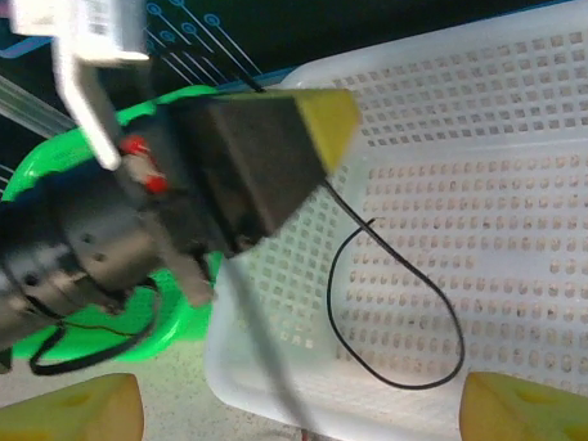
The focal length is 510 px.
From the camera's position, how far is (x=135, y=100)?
0.749 m

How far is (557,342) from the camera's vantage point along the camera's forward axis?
0.321m

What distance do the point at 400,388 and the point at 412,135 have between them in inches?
7.91

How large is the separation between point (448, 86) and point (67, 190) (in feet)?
0.913

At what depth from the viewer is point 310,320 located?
0.405 m

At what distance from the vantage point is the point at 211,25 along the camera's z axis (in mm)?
559

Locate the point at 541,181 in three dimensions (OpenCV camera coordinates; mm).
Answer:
(179, -28, 364)

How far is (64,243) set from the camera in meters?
0.188

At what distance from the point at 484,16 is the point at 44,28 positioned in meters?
0.422

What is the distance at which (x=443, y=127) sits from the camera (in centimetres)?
40.0

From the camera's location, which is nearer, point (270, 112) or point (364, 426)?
point (270, 112)

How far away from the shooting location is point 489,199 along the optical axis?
0.381 meters

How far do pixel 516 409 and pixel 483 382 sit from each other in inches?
0.42

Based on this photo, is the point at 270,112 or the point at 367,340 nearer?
the point at 270,112

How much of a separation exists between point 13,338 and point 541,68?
33.7cm

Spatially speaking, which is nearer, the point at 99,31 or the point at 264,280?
the point at 99,31

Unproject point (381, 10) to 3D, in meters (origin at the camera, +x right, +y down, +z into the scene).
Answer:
(0.086, -0.207, 0.493)

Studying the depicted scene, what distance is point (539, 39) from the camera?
309 mm

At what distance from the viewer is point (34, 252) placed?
0.186 meters

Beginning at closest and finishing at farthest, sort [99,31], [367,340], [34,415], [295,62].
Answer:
1. [34,415]
2. [99,31]
3. [367,340]
4. [295,62]

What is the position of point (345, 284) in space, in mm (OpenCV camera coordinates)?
(43, 54, 423)

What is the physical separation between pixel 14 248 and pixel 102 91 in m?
0.067

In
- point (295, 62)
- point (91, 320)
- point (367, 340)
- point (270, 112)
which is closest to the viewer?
point (270, 112)
